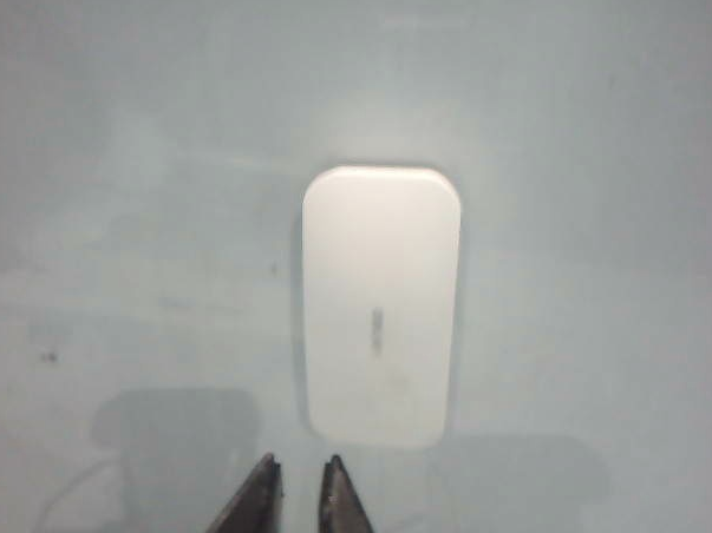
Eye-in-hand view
The approach-axis offset between the TCP and the eraser at pixel column 381, row 306 is 134 millimetres.
To reach the eraser at pixel column 381, row 306, the hand has to go right.
